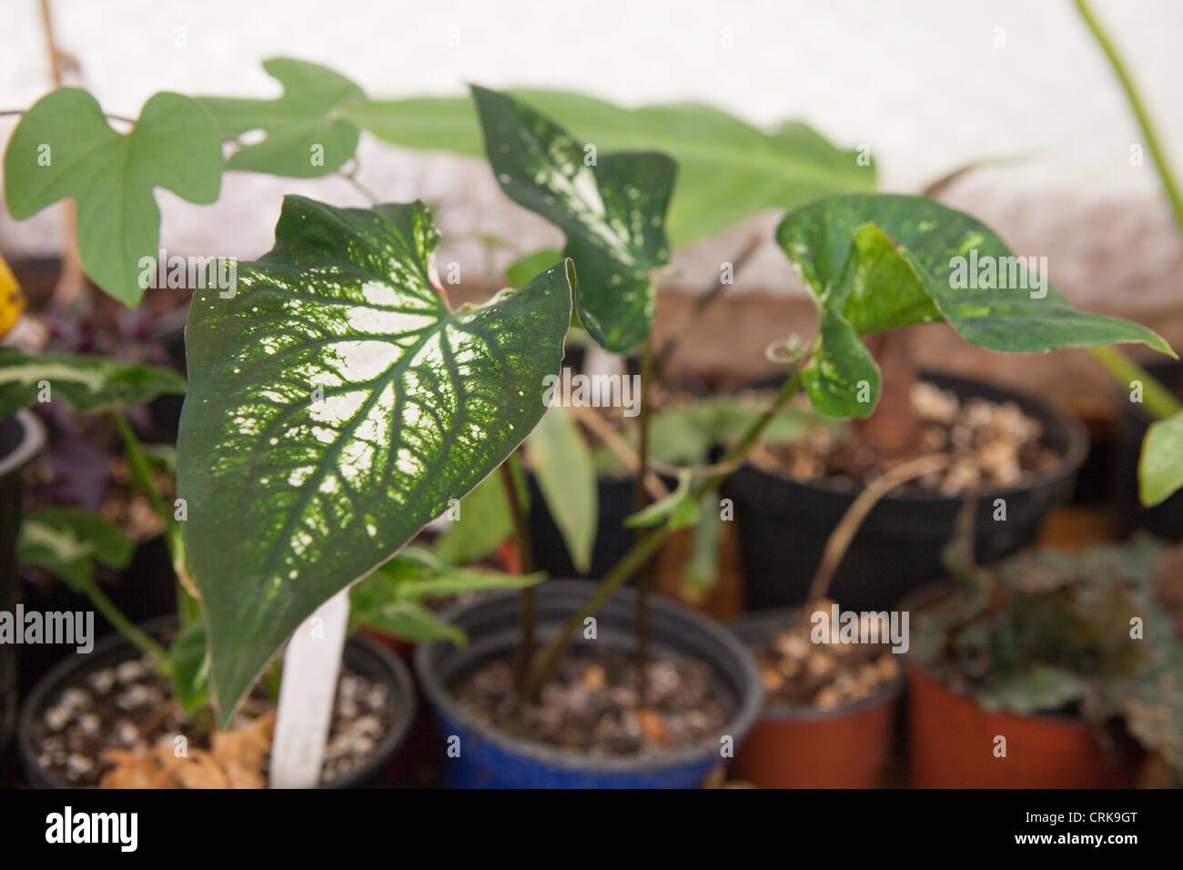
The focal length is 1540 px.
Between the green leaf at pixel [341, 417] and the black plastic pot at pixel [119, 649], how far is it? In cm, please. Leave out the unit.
22.9
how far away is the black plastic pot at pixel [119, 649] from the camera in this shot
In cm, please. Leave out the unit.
53.1
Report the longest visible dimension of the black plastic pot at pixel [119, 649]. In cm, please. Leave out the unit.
13.0
